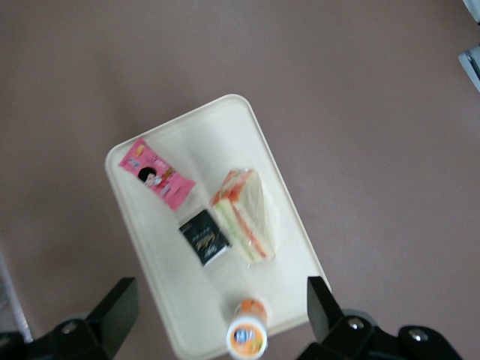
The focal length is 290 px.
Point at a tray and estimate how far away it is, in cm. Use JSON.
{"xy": [217, 138], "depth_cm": 48.1}
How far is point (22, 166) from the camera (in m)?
0.514
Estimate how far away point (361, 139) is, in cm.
46.0
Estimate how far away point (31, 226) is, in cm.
50.4
